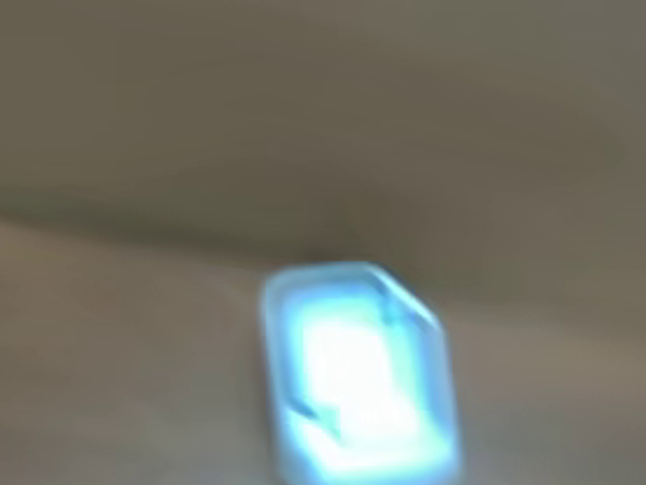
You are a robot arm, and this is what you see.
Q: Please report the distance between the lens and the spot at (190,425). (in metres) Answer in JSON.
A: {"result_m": 0.51}
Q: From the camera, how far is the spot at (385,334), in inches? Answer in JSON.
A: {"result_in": 18}
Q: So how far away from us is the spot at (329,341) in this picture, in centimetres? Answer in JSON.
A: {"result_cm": 46}
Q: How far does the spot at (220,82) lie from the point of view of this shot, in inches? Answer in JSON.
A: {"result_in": 18}
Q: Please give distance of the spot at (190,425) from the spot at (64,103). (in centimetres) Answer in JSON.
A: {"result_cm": 23}
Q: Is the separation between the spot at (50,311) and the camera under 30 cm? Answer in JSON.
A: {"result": false}
